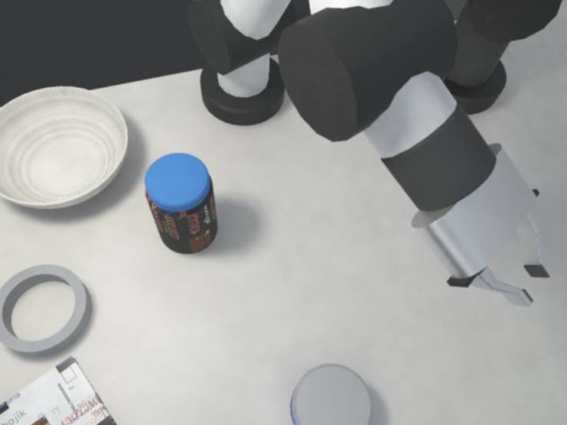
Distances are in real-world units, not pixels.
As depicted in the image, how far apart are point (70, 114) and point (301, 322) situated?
16.35 inches

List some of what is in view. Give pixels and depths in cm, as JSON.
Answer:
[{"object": "jar", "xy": [182, 202], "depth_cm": 50.5}, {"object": "bowl", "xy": [53, 147], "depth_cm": 66.7}, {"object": "can", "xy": [331, 407], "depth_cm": 50.5}]

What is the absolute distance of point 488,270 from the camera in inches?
15.77

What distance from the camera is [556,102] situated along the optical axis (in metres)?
0.77

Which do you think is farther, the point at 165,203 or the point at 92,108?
the point at 92,108

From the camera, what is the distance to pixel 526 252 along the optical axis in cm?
44.0

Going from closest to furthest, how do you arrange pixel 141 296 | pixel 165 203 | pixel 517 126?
pixel 165 203 < pixel 141 296 < pixel 517 126

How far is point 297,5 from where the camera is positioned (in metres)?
1.80

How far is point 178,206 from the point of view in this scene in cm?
50.5

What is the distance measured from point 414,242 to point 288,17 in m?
0.32

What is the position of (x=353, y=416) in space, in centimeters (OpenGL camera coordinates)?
(7.1, -20.9, -50.2)

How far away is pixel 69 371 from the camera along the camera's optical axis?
52.8 centimetres

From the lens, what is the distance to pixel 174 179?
1.698ft

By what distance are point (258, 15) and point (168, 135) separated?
231mm

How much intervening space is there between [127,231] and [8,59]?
1.29m

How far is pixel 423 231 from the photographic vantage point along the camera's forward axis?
0.39m

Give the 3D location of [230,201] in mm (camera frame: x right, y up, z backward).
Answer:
(-69, 14, -651)

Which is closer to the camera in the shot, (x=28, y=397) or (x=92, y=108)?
(x=28, y=397)
